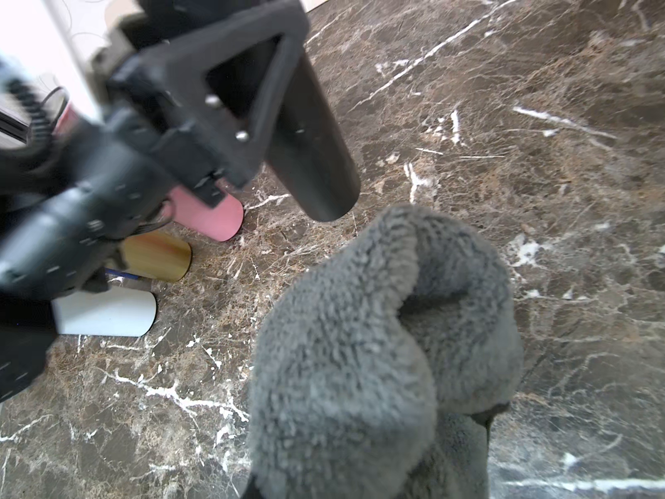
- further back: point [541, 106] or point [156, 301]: point [156, 301]
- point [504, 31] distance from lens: 32.7 centimetres
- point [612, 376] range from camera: 22.2 centimetres
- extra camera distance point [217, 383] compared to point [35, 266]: 21.6 centimetres
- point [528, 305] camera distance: 25.1 centimetres
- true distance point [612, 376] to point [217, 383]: 37.3 centimetres
